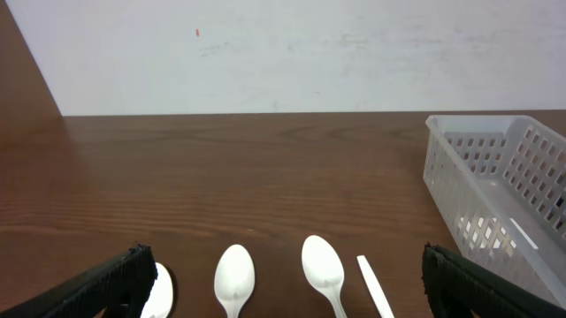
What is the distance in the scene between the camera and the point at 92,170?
1.462 ft

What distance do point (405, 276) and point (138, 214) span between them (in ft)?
1.029

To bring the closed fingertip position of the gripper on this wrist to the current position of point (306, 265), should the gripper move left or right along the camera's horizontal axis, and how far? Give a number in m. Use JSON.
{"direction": "right", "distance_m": 0.021}

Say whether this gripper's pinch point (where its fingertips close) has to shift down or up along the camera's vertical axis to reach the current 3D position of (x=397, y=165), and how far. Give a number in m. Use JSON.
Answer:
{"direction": "up", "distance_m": 0.024}

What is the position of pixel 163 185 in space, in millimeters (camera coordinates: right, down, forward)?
(-174, 37, 408)

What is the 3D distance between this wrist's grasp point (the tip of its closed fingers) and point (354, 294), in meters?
0.196

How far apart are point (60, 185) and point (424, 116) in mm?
640

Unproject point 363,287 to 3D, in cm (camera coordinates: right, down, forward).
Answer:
(7.3, 11.9, 26.4)

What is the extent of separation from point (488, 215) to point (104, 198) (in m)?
0.439

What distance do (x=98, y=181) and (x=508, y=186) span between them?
0.568 m

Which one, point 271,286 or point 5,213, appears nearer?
point 271,286

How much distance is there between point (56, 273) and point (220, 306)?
0.177m

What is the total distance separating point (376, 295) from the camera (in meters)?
0.256

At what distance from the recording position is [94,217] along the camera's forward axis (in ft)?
1.161

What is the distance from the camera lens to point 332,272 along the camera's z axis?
0.883 feet

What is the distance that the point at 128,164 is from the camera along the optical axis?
0.458 m

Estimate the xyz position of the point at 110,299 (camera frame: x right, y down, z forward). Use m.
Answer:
(-0.046, 0.037, 0.074)

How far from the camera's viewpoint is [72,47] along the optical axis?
0.563m

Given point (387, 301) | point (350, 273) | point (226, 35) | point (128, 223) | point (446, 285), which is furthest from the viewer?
point (226, 35)

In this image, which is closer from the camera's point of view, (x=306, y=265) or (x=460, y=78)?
(x=306, y=265)

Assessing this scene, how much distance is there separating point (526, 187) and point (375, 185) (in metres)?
0.175

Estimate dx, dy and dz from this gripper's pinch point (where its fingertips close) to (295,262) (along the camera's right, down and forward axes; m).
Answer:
(0.012, 0.071, 0.194)

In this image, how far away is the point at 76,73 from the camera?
23.32 inches

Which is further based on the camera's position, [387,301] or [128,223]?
[128,223]

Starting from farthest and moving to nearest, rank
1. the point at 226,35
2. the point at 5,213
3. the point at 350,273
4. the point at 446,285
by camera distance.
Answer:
the point at 226,35 > the point at 5,213 > the point at 350,273 > the point at 446,285

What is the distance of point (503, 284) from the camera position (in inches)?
2.57

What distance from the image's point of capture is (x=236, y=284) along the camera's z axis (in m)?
0.261
